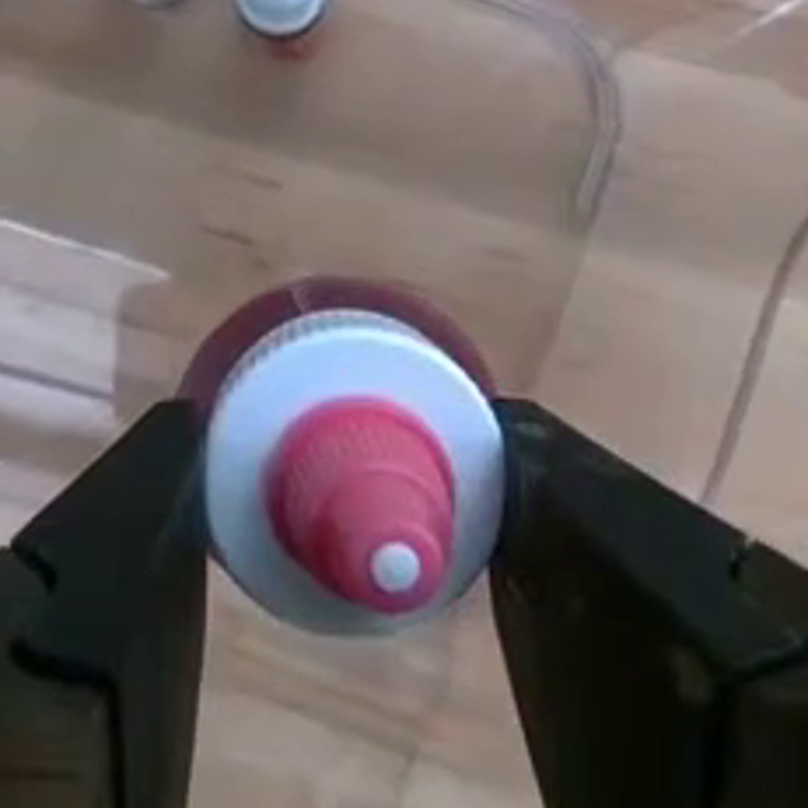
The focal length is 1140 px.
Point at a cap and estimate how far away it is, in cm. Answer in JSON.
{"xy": [362, 477], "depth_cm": 9.1}
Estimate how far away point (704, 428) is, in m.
0.253
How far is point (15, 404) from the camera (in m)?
0.261
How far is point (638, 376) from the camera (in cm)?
25.4
